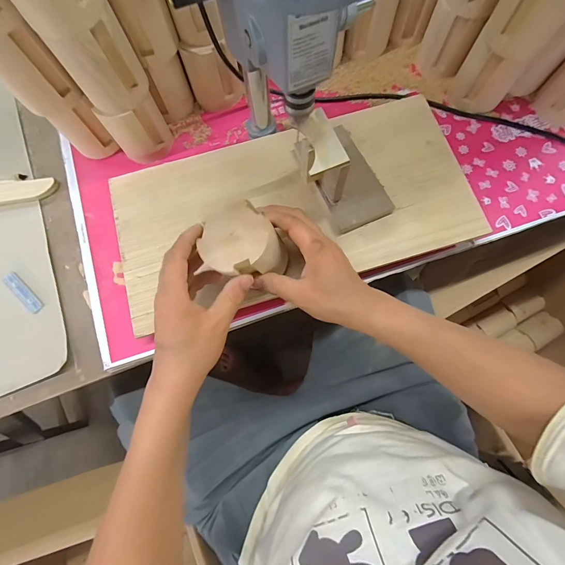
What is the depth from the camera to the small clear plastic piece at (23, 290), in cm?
46.1
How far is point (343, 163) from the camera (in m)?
0.354
